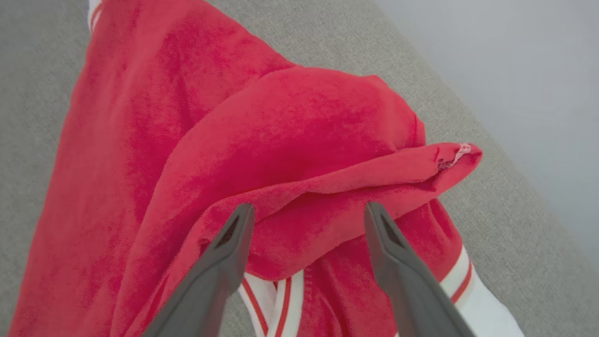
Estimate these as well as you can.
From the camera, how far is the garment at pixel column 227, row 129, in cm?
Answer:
around 14.8 cm
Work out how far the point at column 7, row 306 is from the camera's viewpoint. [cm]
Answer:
around 16.5 cm
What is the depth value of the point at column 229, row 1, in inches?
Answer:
around 9.4 in
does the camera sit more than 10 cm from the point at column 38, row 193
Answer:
yes
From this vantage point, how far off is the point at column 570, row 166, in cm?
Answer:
around 33.7 cm
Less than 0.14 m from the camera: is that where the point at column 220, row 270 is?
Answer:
yes
